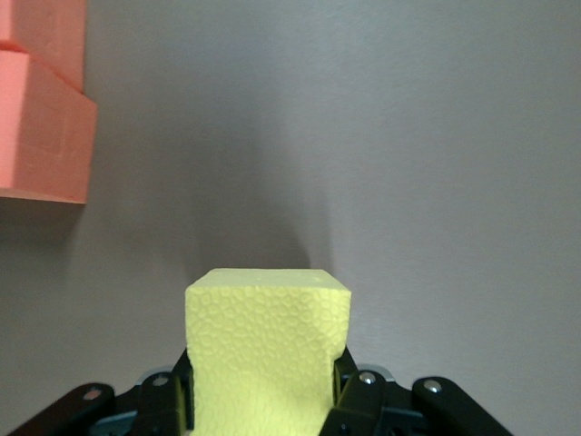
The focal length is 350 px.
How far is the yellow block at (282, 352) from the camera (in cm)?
12.4
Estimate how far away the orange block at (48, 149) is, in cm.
17.2
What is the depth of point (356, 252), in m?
0.211
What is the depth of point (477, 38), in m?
0.221
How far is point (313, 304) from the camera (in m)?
0.122
